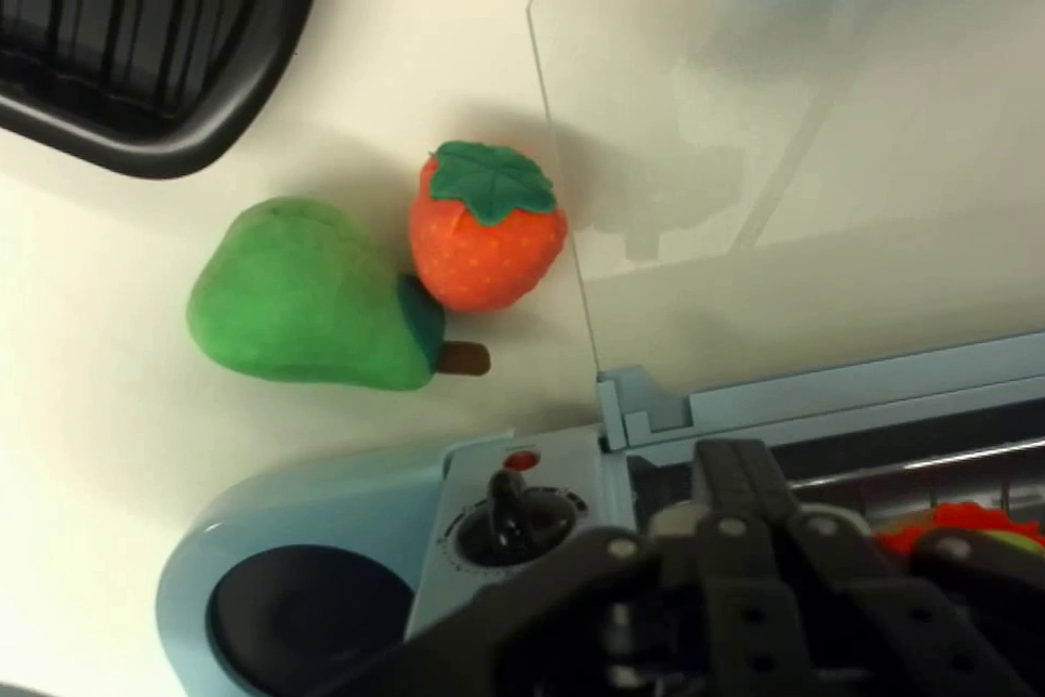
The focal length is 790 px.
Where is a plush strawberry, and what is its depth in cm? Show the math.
Location: (487, 220)
Endpoints: (488, 145), (488, 310)
Span in pixels = 310 - 145 = 165 px
Actual span ~ 5.3 cm
Distance from the camera = focal length * actual span / span in pixels = 790 * 5.3 / 165 = 25.4 cm
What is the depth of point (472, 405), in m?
0.32
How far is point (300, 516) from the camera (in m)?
0.30
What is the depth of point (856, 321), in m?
0.31
